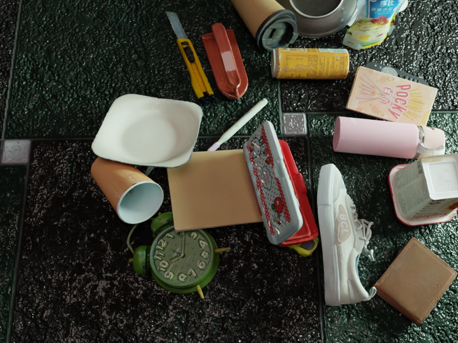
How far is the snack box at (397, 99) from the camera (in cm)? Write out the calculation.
Edge pixels: (351, 86), (431, 110)
Actual span across the view: about 15.9 cm
Apparent span = sqrt((431 - 351)^2 + (110 - 86)^2) = 84 px
Focal length: about 460 px
Depth = focal length * actual span / apparent span = 460 * 15.9 / 84 = 87.1 cm
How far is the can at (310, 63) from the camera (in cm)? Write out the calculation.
Edge pixels: (271, 62), (349, 63)
Actual span across the view: about 15.1 cm
Apparent span = sqrt((349 - 271)^2 + (63 - 62)^2) = 78 px
Depth = focal length * actual span / apparent span = 460 * 15.1 / 78 = 89.1 cm
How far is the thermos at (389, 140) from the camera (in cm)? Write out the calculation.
Edge pixels: (333, 133), (445, 144)
Actual span across the view: about 20.7 cm
Apparent span = sqrt((445 - 333)^2 + (144 - 133)^2) = 113 px
Depth = focal length * actual span / apparent span = 460 * 20.7 / 113 = 84.3 cm
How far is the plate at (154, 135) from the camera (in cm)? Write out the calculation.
Edge pixels: (96, 134), (198, 133)
Actual span across the view: about 17.6 cm
Apparent span = sqrt((198 - 96)^2 + (134 - 133)^2) = 102 px
Depth = focal length * actual span / apparent span = 460 * 17.6 / 102 = 79.4 cm
